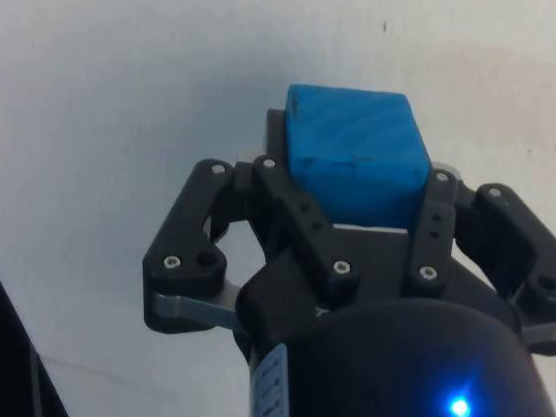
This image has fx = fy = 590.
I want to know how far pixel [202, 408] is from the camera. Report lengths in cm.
Somewhere near 59.1 cm.
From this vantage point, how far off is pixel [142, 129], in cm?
Roughly 37.5 cm from the viewpoint.
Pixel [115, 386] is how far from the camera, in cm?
Roughly 57.2 cm.
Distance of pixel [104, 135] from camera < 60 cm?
yes
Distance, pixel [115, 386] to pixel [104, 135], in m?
Close to 0.297 m.
